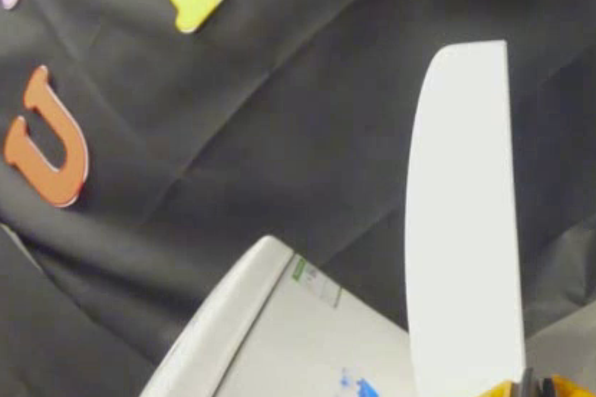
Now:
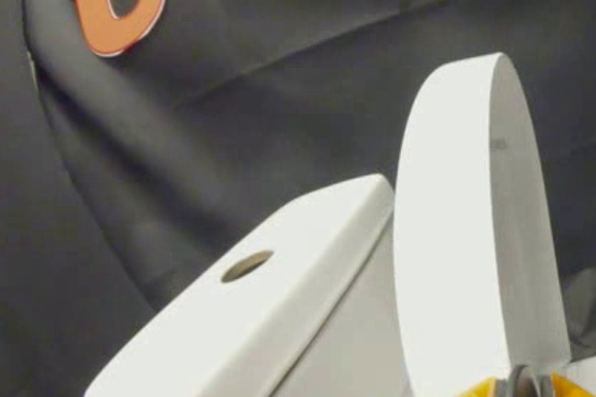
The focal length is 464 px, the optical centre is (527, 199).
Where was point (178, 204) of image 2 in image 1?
[186, 304]
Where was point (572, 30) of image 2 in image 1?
[430, 21]
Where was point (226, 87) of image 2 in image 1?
[171, 192]
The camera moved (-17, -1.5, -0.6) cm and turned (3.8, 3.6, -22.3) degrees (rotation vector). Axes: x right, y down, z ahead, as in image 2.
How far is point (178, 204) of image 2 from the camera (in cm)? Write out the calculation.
In image 1: (186, 304)
Lens distortion: too large to triangulate
Depth by eye ≈ 82.0 cm
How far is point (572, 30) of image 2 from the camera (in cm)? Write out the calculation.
In image 1: (430, 21)
Lens distortion: too large to triangulate
Depth by eye ≈ 83.2 cm
